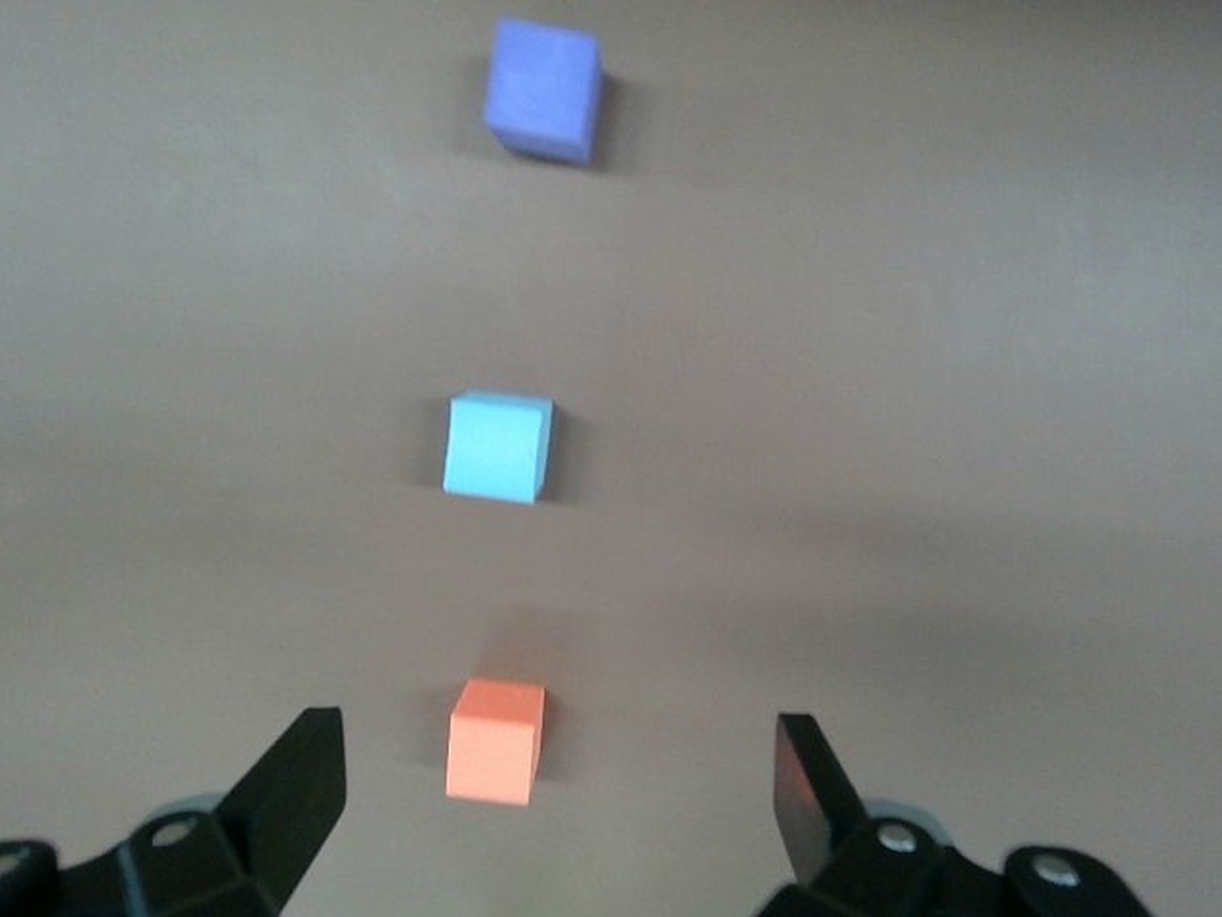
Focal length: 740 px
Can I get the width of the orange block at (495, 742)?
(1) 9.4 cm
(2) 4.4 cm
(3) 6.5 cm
3
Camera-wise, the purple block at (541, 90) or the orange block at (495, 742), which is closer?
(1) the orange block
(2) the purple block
2
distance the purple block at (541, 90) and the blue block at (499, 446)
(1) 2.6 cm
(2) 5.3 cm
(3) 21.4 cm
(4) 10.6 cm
3
